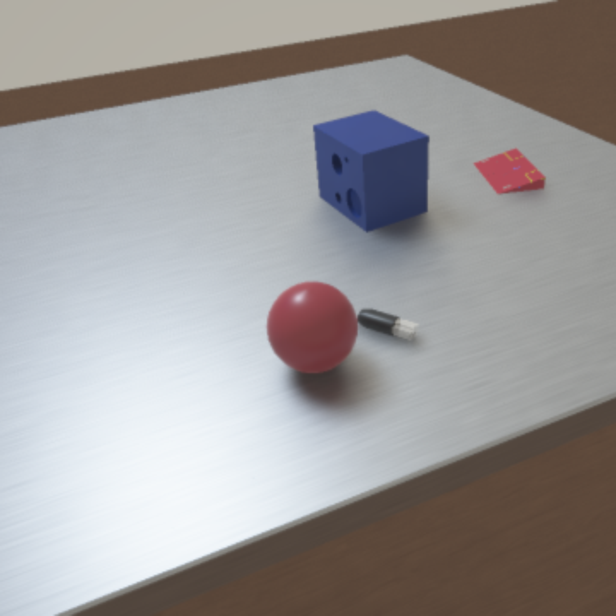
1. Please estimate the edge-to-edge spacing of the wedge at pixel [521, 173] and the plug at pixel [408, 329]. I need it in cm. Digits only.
24
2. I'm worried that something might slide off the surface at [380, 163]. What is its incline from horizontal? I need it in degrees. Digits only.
90
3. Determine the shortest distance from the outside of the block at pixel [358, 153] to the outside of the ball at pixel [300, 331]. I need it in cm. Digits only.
15
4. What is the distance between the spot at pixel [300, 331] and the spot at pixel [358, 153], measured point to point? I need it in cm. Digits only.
22
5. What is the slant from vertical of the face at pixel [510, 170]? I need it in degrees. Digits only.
75
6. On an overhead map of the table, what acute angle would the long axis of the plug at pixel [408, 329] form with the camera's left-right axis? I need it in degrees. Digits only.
33
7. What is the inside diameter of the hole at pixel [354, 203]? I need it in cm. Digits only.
3
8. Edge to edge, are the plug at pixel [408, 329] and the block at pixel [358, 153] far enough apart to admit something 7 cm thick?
Yes.
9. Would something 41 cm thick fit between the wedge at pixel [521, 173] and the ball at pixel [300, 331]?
No.
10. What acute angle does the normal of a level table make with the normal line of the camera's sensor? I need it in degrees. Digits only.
54
